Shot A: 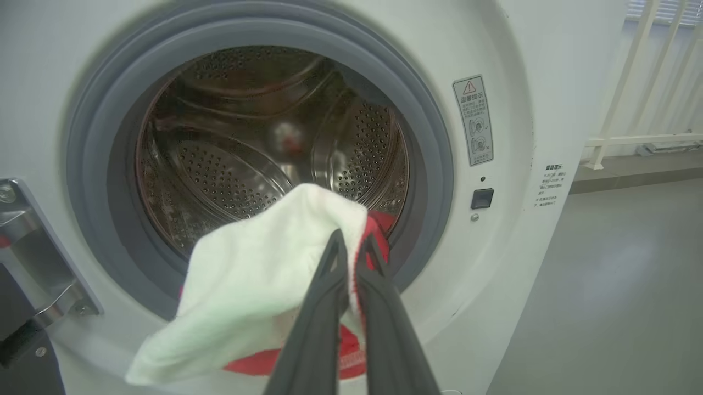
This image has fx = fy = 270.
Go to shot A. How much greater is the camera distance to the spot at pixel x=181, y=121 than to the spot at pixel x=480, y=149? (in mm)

258 mm

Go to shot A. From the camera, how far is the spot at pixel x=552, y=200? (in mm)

281 mm

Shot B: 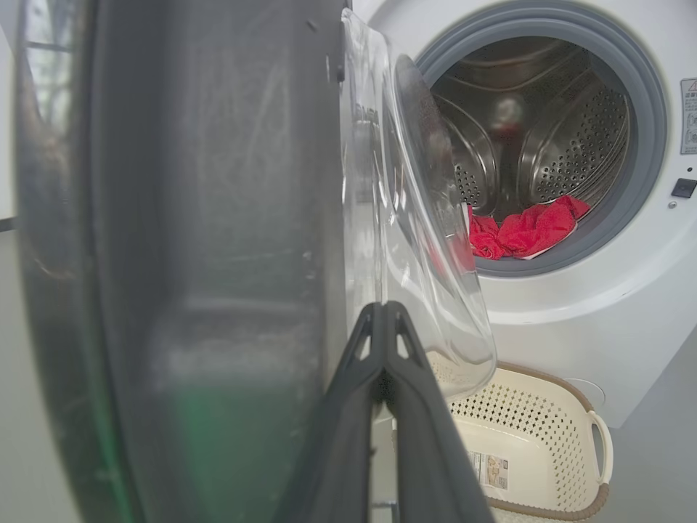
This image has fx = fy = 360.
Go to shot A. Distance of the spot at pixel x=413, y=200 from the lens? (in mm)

297 mm

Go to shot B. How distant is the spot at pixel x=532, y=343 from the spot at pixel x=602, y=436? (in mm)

161 mm

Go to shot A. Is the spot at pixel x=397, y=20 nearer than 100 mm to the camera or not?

no

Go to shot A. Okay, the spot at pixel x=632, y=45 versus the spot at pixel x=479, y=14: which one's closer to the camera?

the spot at pixel x=479, y=14

